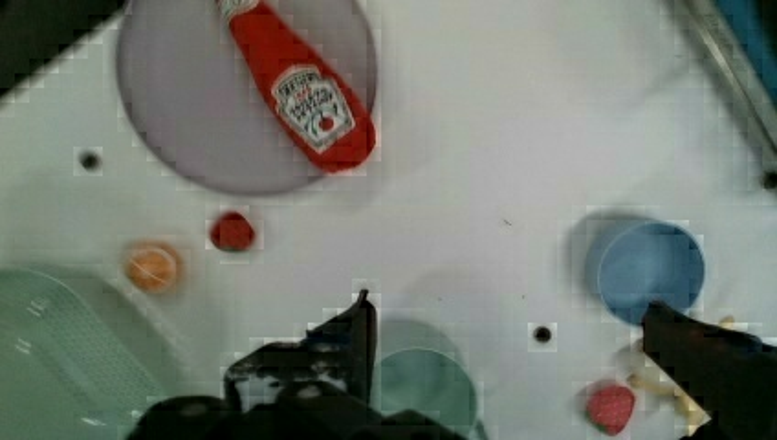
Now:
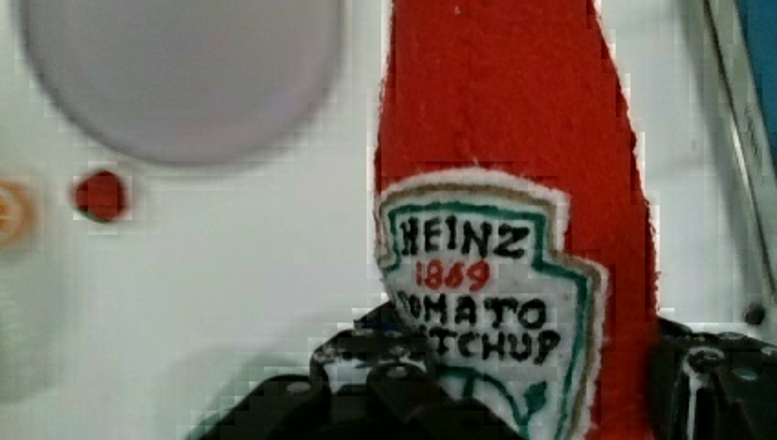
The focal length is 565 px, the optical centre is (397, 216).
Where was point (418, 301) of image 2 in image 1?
moved
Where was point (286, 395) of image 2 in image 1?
on the gripper
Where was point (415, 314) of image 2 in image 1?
moved
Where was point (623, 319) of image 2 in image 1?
moved
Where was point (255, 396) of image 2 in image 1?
on the gripper
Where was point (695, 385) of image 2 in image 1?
on the gripper
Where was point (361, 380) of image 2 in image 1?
on the gripper
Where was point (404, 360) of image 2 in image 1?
on the gripper
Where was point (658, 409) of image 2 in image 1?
on the gripper
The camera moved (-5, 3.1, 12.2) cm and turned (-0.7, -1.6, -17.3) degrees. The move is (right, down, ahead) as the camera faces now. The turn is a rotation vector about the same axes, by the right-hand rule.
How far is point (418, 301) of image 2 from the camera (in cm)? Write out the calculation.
Same point in image 1: it moved, so can't triangulate
Depth ≈ 14.1 cm
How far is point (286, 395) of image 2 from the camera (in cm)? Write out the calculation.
Same point in image 1: it moves with the camera, so can't triangulate
Depth ≈ 10.1 cm
